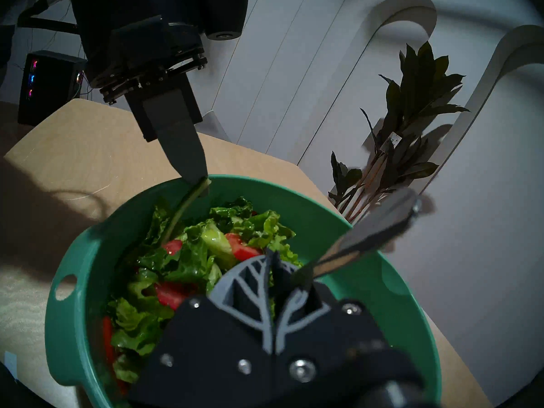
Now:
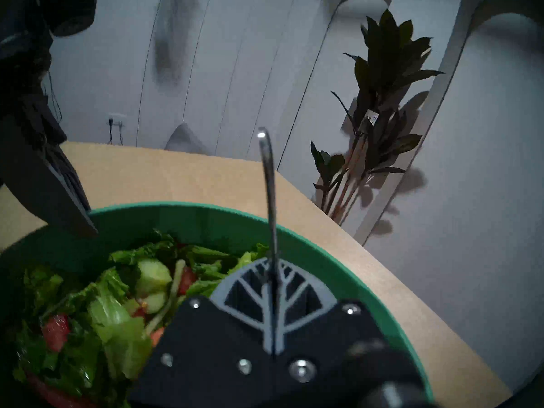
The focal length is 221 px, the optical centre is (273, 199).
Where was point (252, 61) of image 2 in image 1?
[288, 65]
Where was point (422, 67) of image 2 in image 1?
[450, 102]
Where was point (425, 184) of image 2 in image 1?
[434, 211]
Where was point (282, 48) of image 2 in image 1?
[319, 58]
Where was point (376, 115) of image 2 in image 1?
[399, 138]
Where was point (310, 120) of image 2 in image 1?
[334, 131]
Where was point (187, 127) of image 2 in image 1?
[214, 116]
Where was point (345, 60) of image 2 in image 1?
[379, 81]
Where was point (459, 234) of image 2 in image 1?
[458, 265]
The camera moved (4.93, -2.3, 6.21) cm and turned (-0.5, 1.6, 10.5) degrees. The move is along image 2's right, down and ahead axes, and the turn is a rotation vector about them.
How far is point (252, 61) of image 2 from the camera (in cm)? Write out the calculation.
Same point in image 1: (288, 65)
Lens distortion: too large to triangulate
Depth by eye ≈ 215.4 cm
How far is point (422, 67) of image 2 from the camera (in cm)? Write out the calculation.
Same point in image 1: (450, 102)
Lens distortion: too large to triangulate
Depth by eye ≈ 107.6 cm
